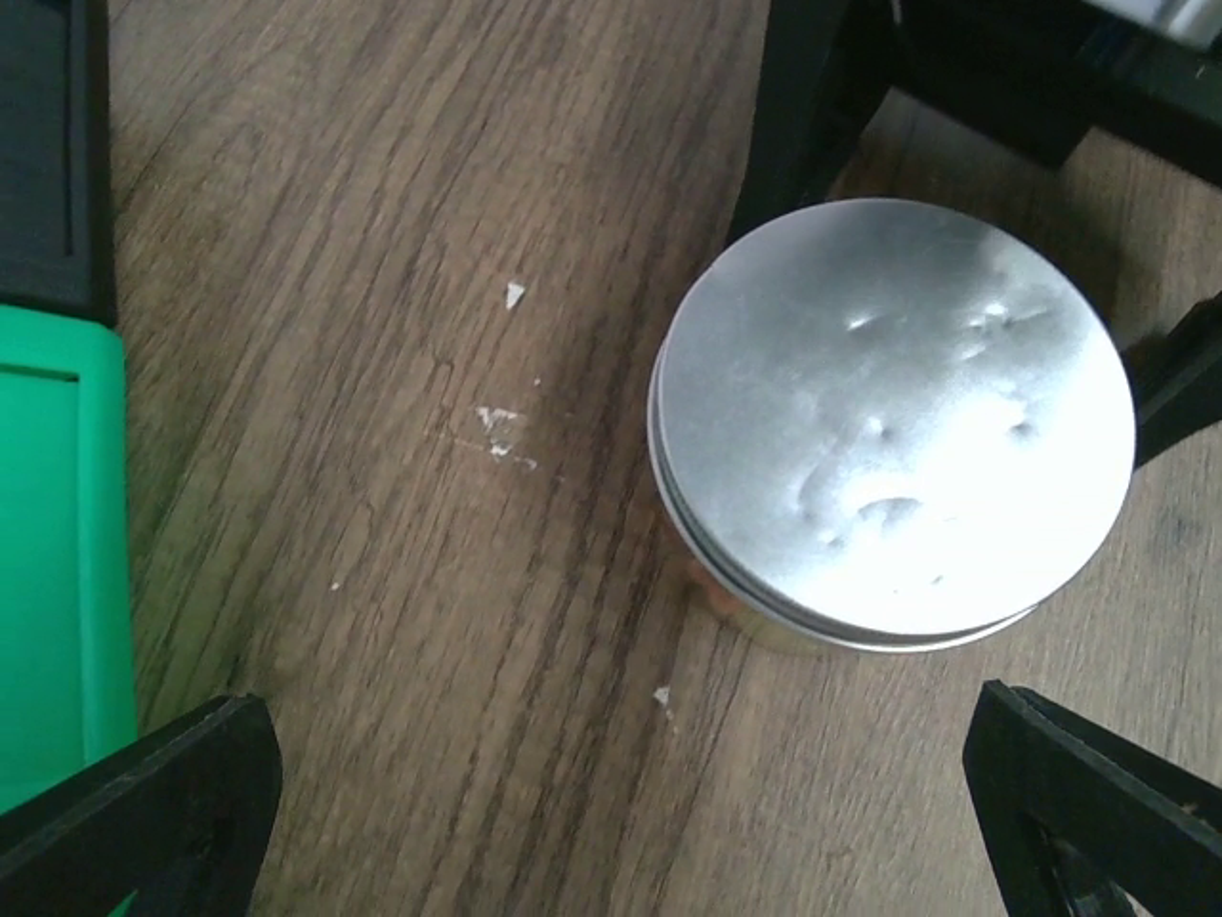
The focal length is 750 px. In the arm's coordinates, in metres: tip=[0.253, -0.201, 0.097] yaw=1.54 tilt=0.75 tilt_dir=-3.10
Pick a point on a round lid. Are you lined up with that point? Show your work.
Round lid: at (892, 405)
Spot straight below the gripper: (652, 722)
Offset right in the picture ≈ 0.045 m
Offset up in the picture ≈ 0.052 m
Picture right, in the arm's axes = (cos(yaw), sin(yaw)) = (cos(1.54), sin(1.54)) = (0.031, 1.000)
Picture up, in the arm's axes = (-sin(yaw), cos(yaw)) = (-1.000, 0.031)
Move = offset right * picture right + offset up * picture up = 0.045 * (0.031, 1.000) + 0.052 * (-1.000, 0.031) = (-0.051, 0.047) m
Goal = tip + move = (0.253, -0.201) + (-0.051, 0.047) = (0.202, -0.154) m
Length of the move = sqrt((-0.051)^2 + 0.047^2) = 0.069 m
Lined up (within 0.02 m)? 0.069 >= 0.02, so no
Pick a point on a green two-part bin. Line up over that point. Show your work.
Green two-part bin: at (65, 621)
Spot straight below the gripper: (652, 722)
Offset right in the picture ≈ -0.122 m
Offset up in the picture ≈ 0.022 m
Picture right, in the arm's axes = (cos(yaw), sin(yaw)) = (cos(1.54), sin(1.54)) = (0.031, 1.000)
Picture up, in the arm's axes = (-sin(yaw), cos(yaw)) = (-1.000, 0.031)
Move = offset right * picture right + offset up * picture up = -0.122 * (0.031, 1.000) + 0.022 * (-1.000, 0.031) = (-0.026, -0.121) m
Goal = tip + move = (0.253, -0.201) + (-0.026, -0.121) = (0.227, -0.322) m
Length of the move = sqrt((-0.026)^2 + (-0.121)^2) = 0.124 m
Lined up before moving (within 0.02 m)? 0.124 >= 0.02, so no
